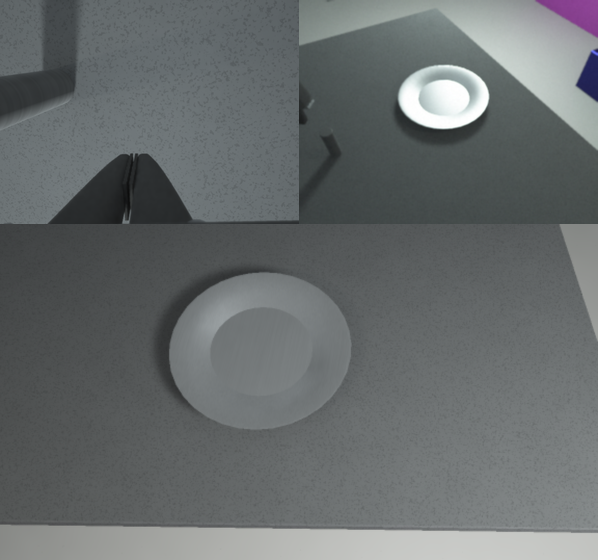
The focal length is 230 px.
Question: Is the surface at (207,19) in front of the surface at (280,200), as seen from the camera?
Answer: yes

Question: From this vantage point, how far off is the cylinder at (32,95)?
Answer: ~12.8 cm

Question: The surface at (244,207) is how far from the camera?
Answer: ~17.4 cm

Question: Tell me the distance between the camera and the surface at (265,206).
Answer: ~17.0 cm

